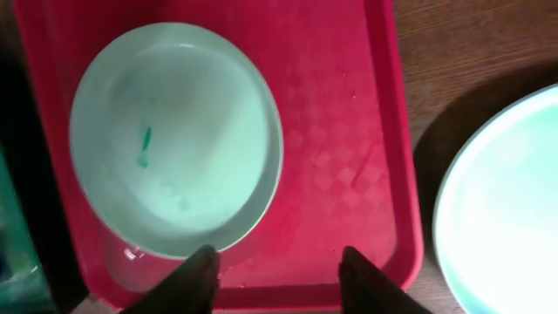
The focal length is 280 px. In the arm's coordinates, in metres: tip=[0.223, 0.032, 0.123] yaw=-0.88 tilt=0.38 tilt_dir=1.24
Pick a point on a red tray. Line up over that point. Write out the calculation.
Red tray: pixel (339, 157)
Going straight down, the gripper lands at: (311, 182)
Offset right in the picture ≈ 0.021 m
Offset up in the picture ≈ 0.021 m
Picture right, in the arm's axes = (cos(yaw), sin(yaw)) = (cos(-0.88), sin(-0.88)) = (0.637, -0.771)
Picture up, in the arm's axes = (-sin(yaw), cos(yaw)) = (0.771, 0.637)
Move = offset right × picture right + offset up × picture up = 0.021 × (0.637, -0.771) + 0.021 × (0.771, 0.637) = (0.030, -0.003) m
Target = tip + move = (0.223, 0.032) + (0.030, -0.003) = (0.253, 0.029) m
Distance to move = √(0.030² + (-0.003)²) = 0.030 m
Already lined up (within 0.02 m)? 0.030 ≥ 0.02, so no
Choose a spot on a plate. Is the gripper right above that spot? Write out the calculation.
Plate: pixel (174, 139)
Going straight down, the gripper lands at: (311, 182)
Offset right in the picture ≈ -0.117 m
Offset up in the picture ≈ 0.033 m
Picture right, in the arm's axes = (cos(yaw), sin(yaw)) = (cos(-0.88), sin(-0.88)) = (0.637, -0.771)
Picture up, in the arm's axes = (-sin(yaw), cos(yaw)) = (0.771, 0.637)
Move = offset right × picture right + offset up × picture up = -0.117 × (0.637, -0.771) + 0.033 × (0.771, 0.637) = (-0.049, 0.111) m
Target = tip + move = (0.223, 0.032) + (-0.049, 0.111) = (0.174, 0.143) m
Distance to move = √((-0.049)² + 0.111²) = 0.121 m
Lined up (within 0.02 m)? 0.121 ≥ 0.02, so no
